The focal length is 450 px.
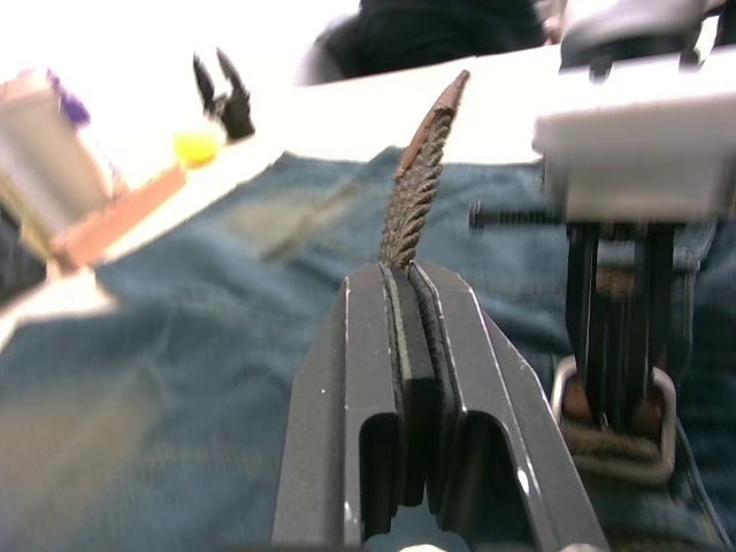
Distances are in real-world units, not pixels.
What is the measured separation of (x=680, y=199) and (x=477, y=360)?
0.293 feet

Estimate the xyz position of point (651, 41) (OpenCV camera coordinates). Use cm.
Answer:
(8.7, -6.9, 13.2)

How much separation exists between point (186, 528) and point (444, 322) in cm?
20.6

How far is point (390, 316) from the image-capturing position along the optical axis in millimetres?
70

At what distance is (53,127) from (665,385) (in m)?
0.647

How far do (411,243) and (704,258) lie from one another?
22.7cm

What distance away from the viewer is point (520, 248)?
0.314 metres

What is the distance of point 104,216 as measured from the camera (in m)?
0.547

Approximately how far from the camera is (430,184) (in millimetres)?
101

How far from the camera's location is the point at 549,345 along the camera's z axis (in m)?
0.229

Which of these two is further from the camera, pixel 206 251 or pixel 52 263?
pixel 52 263

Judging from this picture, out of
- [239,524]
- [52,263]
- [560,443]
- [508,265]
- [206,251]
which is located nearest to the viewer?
[560,443]

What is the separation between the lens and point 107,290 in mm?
438

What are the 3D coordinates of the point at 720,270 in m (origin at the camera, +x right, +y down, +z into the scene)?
(0.186, 0.000, 0.228)

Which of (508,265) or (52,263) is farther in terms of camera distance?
(52,263)

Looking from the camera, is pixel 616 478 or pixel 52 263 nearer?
pixel 616 478

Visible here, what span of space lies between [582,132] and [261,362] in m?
0.228

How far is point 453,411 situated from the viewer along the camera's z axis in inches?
2.31

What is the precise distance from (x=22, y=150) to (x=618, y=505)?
0.688 metres

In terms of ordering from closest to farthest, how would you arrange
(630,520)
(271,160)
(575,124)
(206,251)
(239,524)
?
(575,124) → (630,520) → (239,524) → (206,251) → (271,160)

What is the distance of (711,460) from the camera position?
0.549 ft

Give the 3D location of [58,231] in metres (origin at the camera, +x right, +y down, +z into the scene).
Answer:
(-0.401, -0.053, 0.584)

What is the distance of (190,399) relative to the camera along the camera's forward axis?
277 mm
